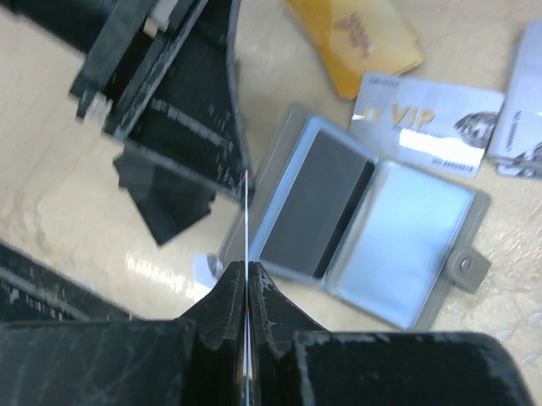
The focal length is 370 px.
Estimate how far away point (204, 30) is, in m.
0.16
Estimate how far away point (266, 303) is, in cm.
9.6
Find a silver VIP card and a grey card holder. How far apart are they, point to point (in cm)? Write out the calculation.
Silver VIP card: at (423, 120), depth ≈ 24.0 cm
Grey card holder: at (363, 226), depth ≈ 24.7 cm
Difference across the image ≈ 7.9 cm
Depth difference = 24.7 - 24.0 = 0.7 cm
Straight-line distance = √(difference across the image² + depth difference²) = √(7.9² + 0.7²) = 7.9 cm
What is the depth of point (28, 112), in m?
0.33
